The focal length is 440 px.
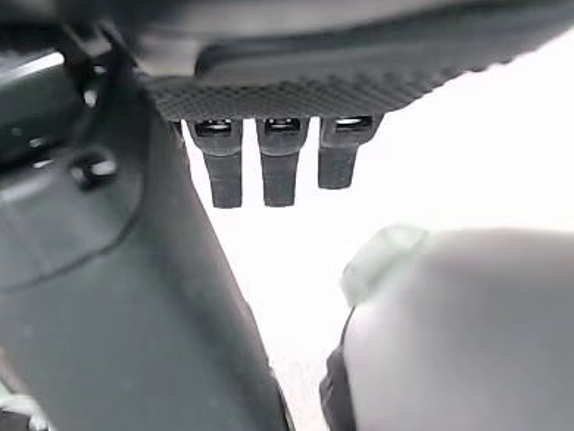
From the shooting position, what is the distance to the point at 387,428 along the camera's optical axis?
14.4 cm

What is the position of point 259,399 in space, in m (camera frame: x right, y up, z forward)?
(-0.005, -0.033, 0.077)

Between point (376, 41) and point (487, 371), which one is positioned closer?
point (376, 41)

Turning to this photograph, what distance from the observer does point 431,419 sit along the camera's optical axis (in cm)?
13.8

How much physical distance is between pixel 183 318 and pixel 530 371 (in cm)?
11.7

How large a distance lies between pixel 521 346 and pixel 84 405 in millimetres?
131

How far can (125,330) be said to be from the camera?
0.192 ft

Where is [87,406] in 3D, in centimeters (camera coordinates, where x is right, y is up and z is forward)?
(-3.0, -2.9, 6.2)

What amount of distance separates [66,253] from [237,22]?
3.5cm

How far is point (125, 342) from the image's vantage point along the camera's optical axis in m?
0.059

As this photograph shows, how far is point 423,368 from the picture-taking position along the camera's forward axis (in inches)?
6.02

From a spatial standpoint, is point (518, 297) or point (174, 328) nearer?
point (174, 328)

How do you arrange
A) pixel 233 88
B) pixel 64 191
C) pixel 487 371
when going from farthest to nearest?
pixel 487 371, pixel 233 88, pixel 64 191

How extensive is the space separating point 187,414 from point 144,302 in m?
0.023

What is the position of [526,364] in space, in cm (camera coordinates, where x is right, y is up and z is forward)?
(7.0, -4.4, 13.9)

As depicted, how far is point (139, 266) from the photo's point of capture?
5.7cm

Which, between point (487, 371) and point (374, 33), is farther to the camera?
point (487, 371)

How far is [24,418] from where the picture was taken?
0.463 meters

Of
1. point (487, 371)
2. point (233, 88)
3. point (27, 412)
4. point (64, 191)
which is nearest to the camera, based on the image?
point (64, 191)

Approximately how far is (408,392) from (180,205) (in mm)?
118

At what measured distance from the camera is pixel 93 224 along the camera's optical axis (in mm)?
52

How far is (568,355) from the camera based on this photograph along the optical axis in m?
0.136
